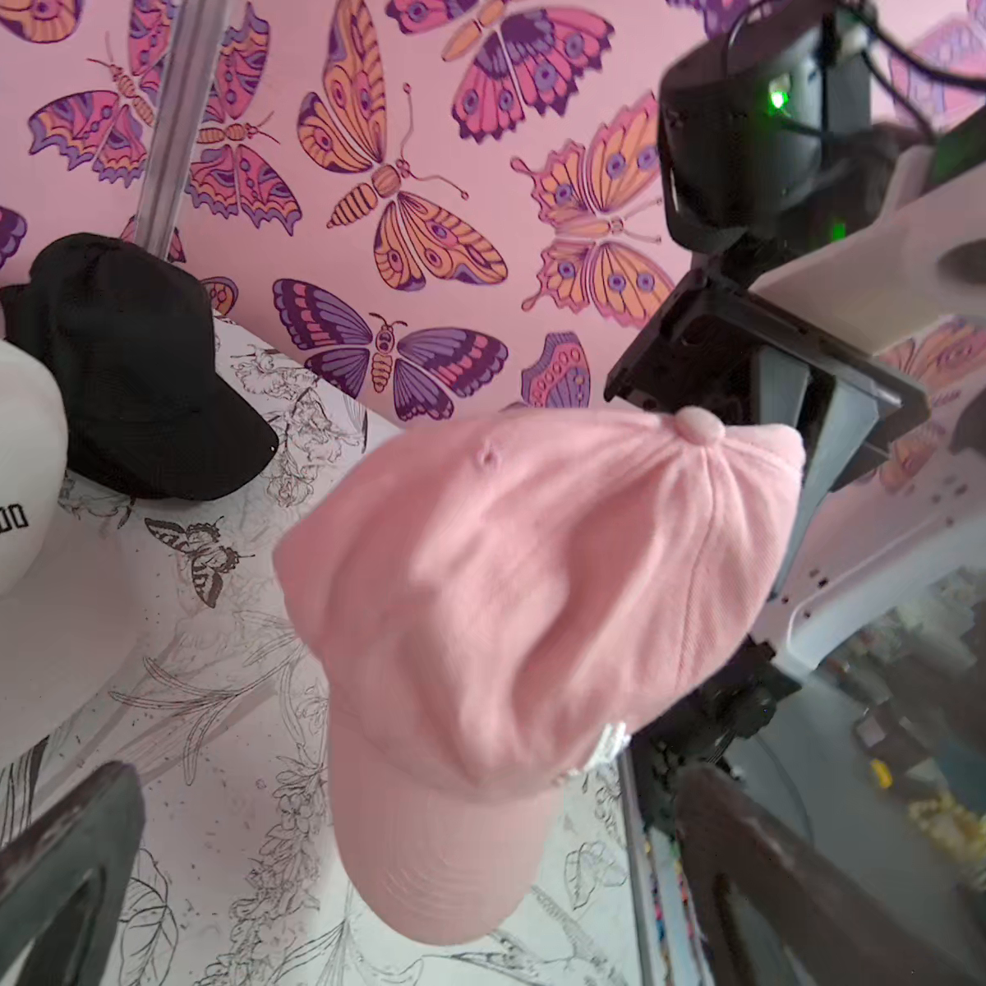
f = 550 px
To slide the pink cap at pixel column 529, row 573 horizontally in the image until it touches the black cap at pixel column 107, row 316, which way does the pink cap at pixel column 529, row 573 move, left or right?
Left.

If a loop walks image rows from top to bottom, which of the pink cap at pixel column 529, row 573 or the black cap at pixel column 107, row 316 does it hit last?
The pink cap.

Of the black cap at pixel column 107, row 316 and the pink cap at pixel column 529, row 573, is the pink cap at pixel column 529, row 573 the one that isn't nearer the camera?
No.

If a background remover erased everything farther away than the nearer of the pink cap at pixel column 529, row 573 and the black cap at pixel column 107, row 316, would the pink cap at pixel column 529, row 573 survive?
Yes.

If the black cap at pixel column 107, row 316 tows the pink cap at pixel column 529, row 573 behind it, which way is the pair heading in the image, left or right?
Left.

